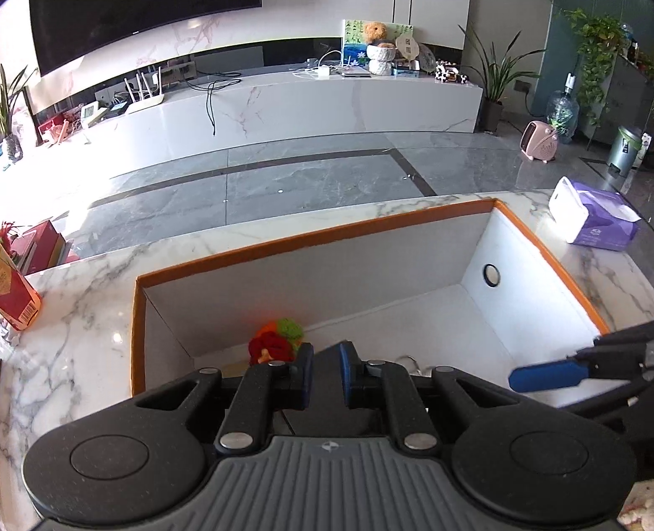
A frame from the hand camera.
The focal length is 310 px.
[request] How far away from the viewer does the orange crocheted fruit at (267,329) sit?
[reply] The orange crocheted fruit at (267,329) sits about 9.3 in away.
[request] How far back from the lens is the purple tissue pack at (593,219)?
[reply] Estimated at 13.4 in.
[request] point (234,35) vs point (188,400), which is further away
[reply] That would be point (234,35).
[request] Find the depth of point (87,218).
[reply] Roughly 44.0 in.
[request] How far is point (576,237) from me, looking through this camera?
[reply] 14.5 in from the camera.
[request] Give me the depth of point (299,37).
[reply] The camera is 51.5 in from point (299,37).
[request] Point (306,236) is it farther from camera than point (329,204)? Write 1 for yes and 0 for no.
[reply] 0
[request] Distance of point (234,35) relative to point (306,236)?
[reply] Close to 62.0 in.
